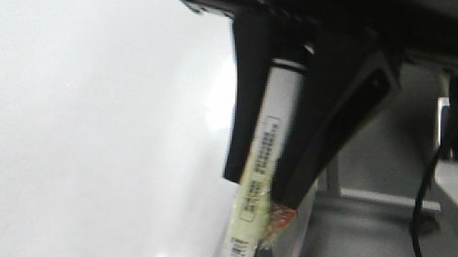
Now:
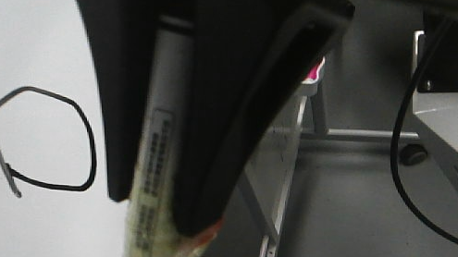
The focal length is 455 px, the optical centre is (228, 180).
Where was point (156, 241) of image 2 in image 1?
moved
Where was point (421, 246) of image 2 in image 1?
out of view
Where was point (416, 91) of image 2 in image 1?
[440, 158]
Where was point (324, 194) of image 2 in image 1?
[332, 255]
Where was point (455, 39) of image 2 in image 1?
out of view
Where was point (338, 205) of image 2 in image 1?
out of view
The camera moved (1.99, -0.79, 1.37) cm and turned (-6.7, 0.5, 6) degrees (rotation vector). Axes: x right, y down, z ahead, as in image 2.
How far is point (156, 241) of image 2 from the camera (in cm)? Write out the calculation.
Same point in image 1: it moved, so can't triangulate
Estimated depth ≈ 11.1 cm
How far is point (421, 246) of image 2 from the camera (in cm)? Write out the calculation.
Same point in image 1: out of view, so can't triangulate
Estimated depth ≈ 106.7 cm
